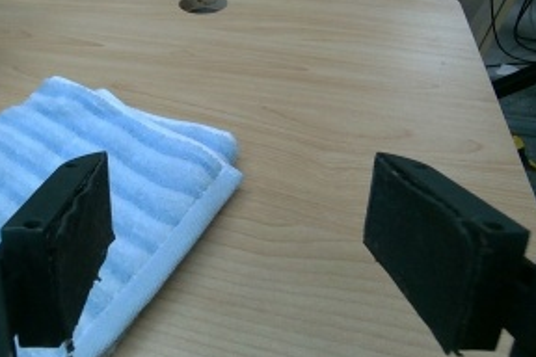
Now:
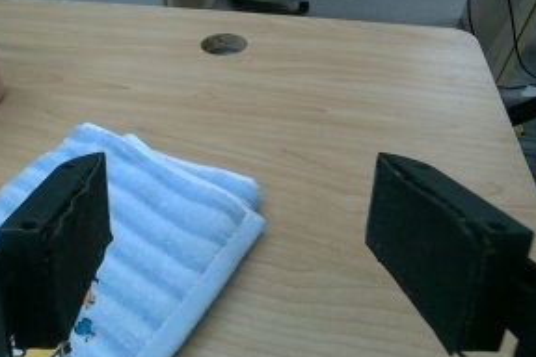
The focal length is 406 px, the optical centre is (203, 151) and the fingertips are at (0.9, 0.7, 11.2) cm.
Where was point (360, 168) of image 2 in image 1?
[341, 126]
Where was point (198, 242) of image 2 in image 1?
[171, 196]
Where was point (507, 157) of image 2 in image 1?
[486, 115]
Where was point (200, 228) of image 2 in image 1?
[174, 181]
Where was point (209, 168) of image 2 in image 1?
[184, 123]
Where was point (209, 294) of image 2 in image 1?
[182, 248]
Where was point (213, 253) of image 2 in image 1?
[186, 206]
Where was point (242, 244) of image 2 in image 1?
[218, 198]
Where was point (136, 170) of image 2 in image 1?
[108, 123]
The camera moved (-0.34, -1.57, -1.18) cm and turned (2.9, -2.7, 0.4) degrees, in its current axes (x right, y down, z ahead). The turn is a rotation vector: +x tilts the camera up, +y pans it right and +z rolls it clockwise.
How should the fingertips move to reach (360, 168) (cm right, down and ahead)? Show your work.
In image 1: (341, 126)
Lens distortion: small
Corrected for the turn = (341, 126) rotated by (-2.9, 2.7, -0.4) degrees = (362, 145)
Parallax in y = 145 - 168 = -23 px
Pixels from centre = 145 - 151 = -6 px
Depth = (focal length × move down - pixels from centre × move ahead) / parallax = (406 × (-1.57) - (-6) × (-1.18)) / (-23) = (-637.42 - 7.08) / (-23) = -644.5 / (-23) = 28.0 cm
Right of the camera = (x - centre x) × depth / focal length = (360 - 203) × 28.0 / 406 = 10.8 cm
Down from the camera = (y - centre y) × depth / focal length = (168 - 151) × 28.0 / 406 = 1.2 cm
From the fingertips = (right, down, depth) - fingertips = (10.8, 1.2, 28.0) - (0.9, 0.7, 11.2) = (9.9, 0.5, 16.8) cm
Would closing now pinch that exact spot? no
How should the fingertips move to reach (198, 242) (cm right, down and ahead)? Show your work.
In image 1: (171, 196)
Lens distortion: small
Corrected for the turn = (171, 196) rotated by (-2.9, 2.7, -0.4) degrees = (190, 217)
Parallax in y = 217 - 242 = -25 px
Pixels from centre = 217 - 151 = 66 px
Depth = (focal length × move down - pixels from centre × move ahead) / parallax = (406 × (-1.57) - 66 × (-1.18)) / (-25) = (-637.42 - (-77.88)) / (-25) = -559.54 / (-25) = 22.4 cm
Right of the camera = (x - centre x) × depth / focal length = (198 - 203) × 22.4 / 406 = -0.3 cm
Down from the camera = (y - centre y) × depth / focal length = (242 - 151) × 22.4 / 406 = 5.0 cm
From the fingertips = (right, down, depth) - fingertips = (-0.3, 5.0, 22.4) - (0.9, 0.7, 11.2) = (-1.2, 4.3, 11.2) cm
Would closing now pinch that exact spot? no
